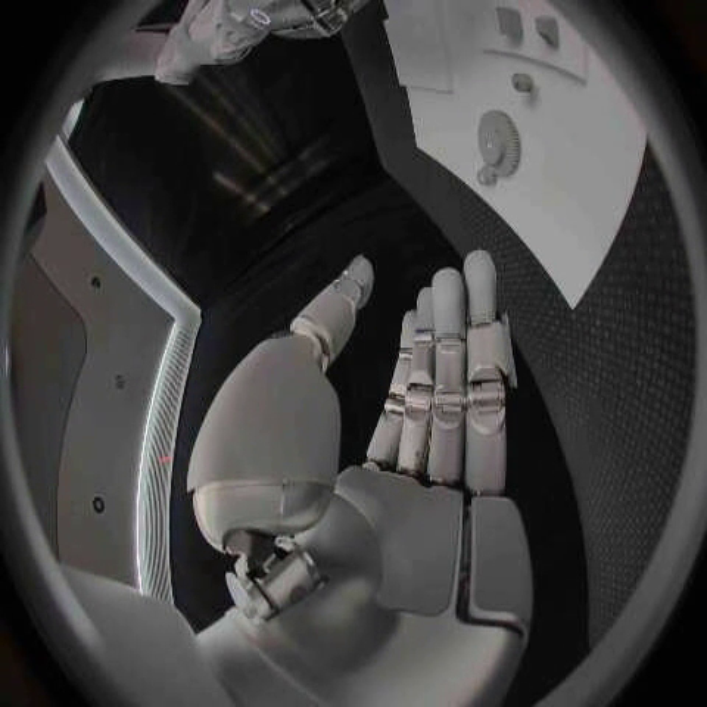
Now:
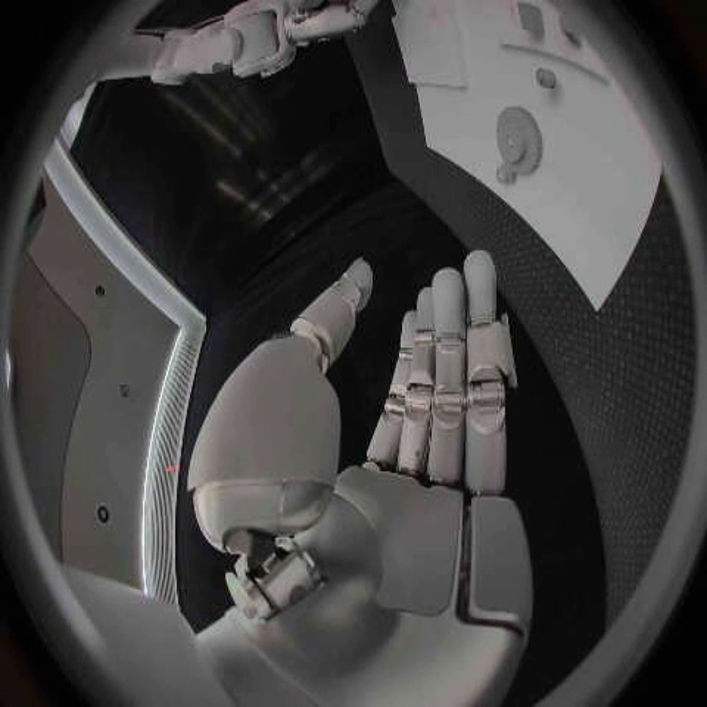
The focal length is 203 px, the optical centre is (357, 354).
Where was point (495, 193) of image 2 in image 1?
[477, 194]
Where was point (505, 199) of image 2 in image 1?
[486, 200]
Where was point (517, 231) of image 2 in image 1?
[498, 231]
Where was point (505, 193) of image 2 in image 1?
[486, 194]
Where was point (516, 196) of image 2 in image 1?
[495, 197]
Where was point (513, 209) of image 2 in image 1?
[493, 210]
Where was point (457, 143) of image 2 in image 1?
[443, 145]
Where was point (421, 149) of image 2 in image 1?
[411, 149]
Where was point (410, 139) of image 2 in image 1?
[402, 139]
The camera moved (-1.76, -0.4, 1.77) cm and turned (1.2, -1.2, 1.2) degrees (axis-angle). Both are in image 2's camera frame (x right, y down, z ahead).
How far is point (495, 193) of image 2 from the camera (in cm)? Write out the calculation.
Match in image 1: (477, 194)
Lens distortion: too large to triangulate
Depth ≈ 20.4 cm
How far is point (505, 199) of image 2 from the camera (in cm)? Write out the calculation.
Match in image 1: (486, 200)
Lens distortion: too large to triangulate
Depth ≈ 19.0 cm
